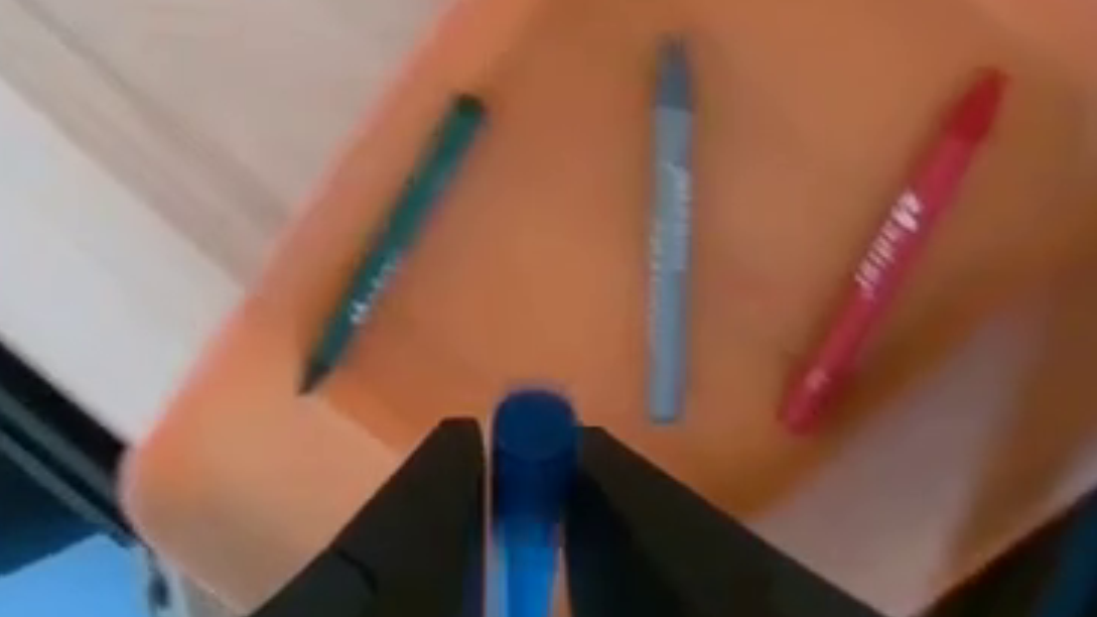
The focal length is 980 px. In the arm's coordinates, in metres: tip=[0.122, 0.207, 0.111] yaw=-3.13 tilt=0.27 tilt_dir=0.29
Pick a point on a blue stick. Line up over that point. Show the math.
Blue stick: pixel (530, 542)
Where the gripper would land: (624, 150)
Gap right in the picture ~ 0.002 m
Gap up in the picture ~ -0.004 m
Picture right, in the arm's axes = (cos(yaw), sin(yaw)) = (cos(-3.13), sin(-3.13)) = (-1.000, -0.012)
Picture up, in the arm's axes = (-sin(yaw), cos(yaw)) = (0.012, -1.000)
Move = gap right * picture right + gap up * picture up = 0.002 * (-1.000, -0.012) + (-0.004) * (0.012, -1.000) = (-0.002, 0.004) m
Target = tip + move = (0.122, 0.207) + (-0.002, 0.004) = (0.120, 0.211) m
Distance to move = sqrt((-0.002)**2 + 0.004**2) = 0.004 m
Lined up to begin with (within 0.02 m)? 0.004 < 0.02, so yes
